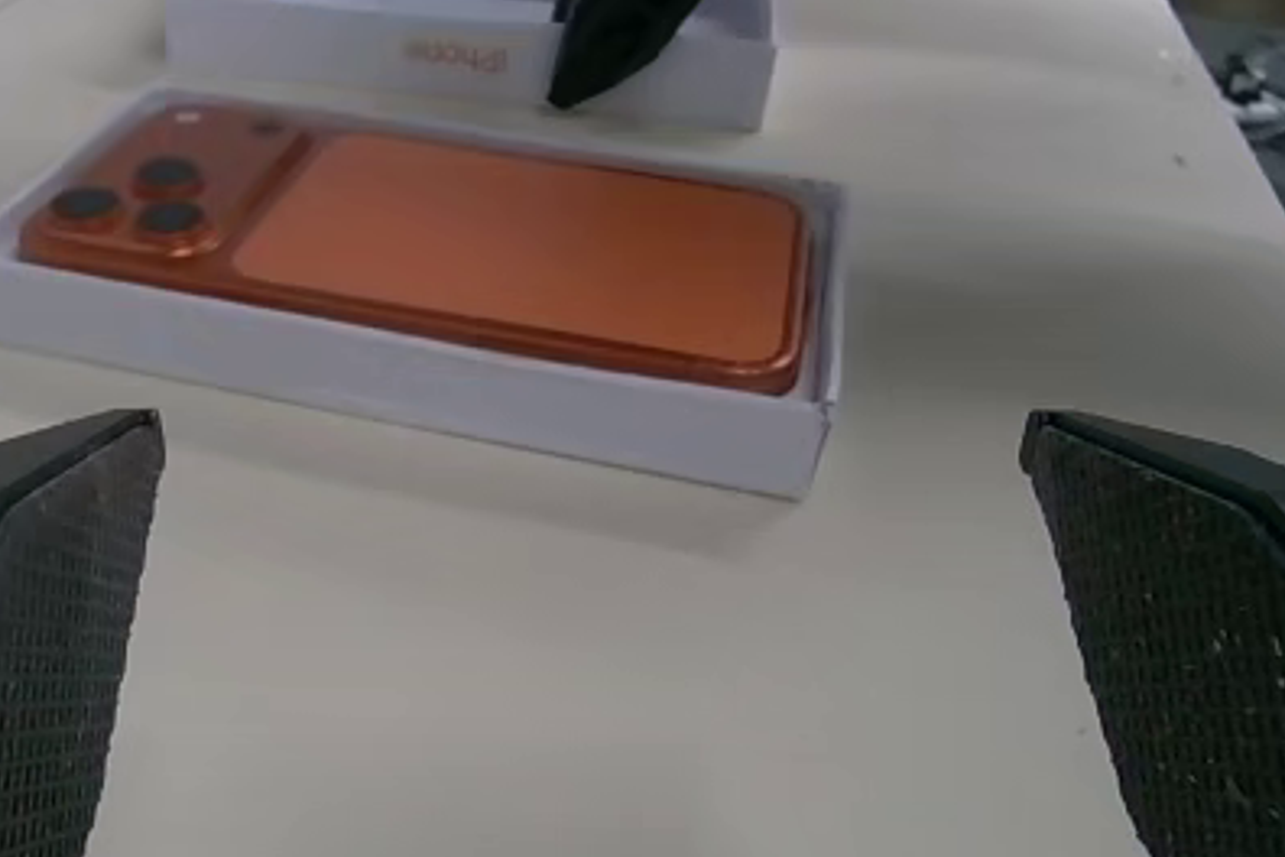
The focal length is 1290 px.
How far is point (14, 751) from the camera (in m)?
0.073
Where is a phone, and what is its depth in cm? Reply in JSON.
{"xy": [407, 251], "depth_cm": 25.5}
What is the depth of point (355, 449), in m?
0.240
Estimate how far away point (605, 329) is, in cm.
23.2
